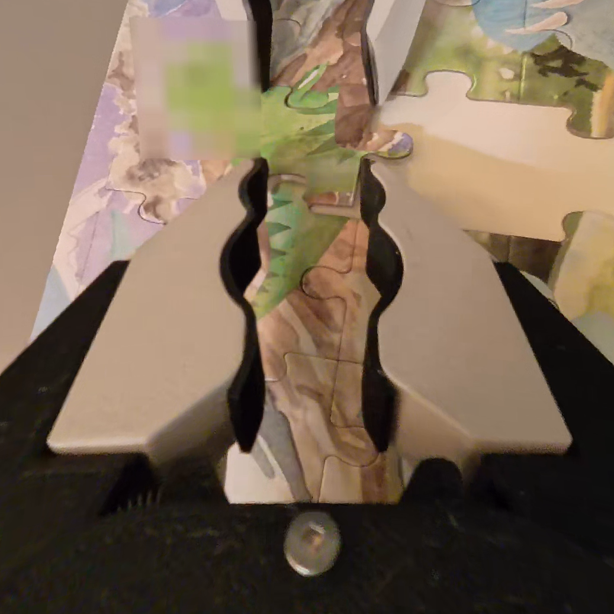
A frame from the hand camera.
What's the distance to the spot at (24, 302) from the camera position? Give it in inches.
around 6.9 inches
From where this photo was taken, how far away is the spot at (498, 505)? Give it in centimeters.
around 6.6 centimeters
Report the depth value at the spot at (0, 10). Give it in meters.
around 0.189 meters
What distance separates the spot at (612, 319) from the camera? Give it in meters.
around 0.139 meters
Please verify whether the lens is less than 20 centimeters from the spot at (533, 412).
yes
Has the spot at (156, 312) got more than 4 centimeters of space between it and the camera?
yes
